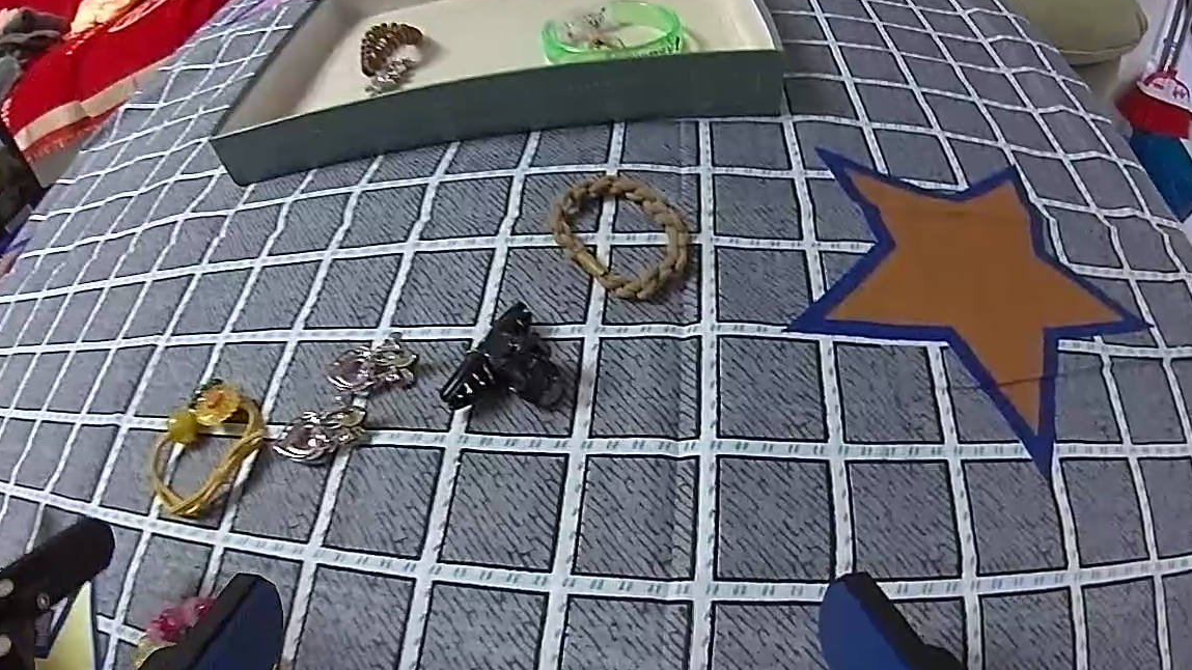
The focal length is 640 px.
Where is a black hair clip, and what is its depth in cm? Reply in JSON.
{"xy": [510, 362], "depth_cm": 19.2}
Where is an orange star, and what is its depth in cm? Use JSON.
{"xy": [960, 269], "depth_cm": 19.5}
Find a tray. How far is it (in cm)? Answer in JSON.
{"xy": [481, 11], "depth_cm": 36.4}
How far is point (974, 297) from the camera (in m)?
0.188
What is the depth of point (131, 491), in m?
0.208
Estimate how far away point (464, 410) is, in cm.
20.0
